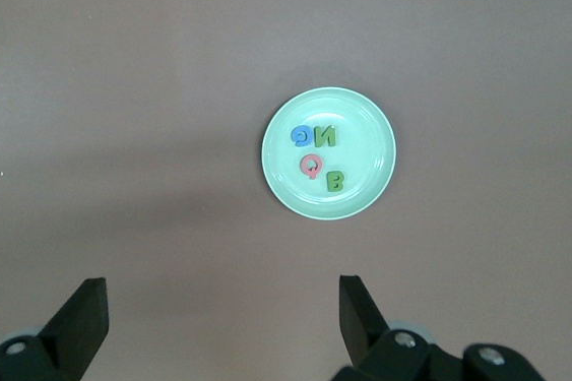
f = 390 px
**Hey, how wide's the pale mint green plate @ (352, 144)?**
196 millimetres

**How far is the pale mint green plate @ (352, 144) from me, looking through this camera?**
593 millimetres

